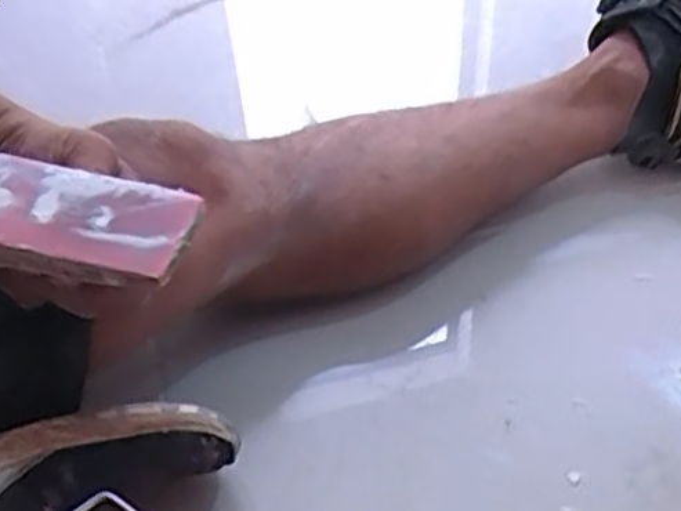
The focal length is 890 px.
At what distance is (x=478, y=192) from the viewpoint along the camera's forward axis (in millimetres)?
654

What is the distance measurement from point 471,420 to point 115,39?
0.603 meters

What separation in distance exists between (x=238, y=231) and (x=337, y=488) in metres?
0.178

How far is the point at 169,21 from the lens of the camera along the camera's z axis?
38.76 inches

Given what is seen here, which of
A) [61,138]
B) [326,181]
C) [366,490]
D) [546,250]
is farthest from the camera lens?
[546,250]

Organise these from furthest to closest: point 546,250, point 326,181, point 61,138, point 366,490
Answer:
point 546,250 > point 326,181 > point 366,490 > point 61,138

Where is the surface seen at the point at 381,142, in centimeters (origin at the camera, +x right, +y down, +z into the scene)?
(3.1, -8.3, 65.6)

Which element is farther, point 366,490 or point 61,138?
point 366,490

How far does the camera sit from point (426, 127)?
0.671m

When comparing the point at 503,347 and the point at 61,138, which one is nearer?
the point at 61,138

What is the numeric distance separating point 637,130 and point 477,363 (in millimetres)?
256

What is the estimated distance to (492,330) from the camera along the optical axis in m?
0.661

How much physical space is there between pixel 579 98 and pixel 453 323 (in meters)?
0.218

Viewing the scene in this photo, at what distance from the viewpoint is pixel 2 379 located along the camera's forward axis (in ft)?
1.686

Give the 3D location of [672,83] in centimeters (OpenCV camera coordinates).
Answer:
(27.3, -14.1, 73.3)

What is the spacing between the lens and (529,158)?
66.9cm

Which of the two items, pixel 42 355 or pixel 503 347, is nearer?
pixel 42 355

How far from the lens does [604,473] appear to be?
22.28 inches

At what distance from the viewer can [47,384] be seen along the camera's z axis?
1.712ft

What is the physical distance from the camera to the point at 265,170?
24.47 inches

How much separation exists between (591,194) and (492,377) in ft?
0.696

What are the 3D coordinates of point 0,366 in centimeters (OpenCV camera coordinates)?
(-19.6, 6.4, 51.3)
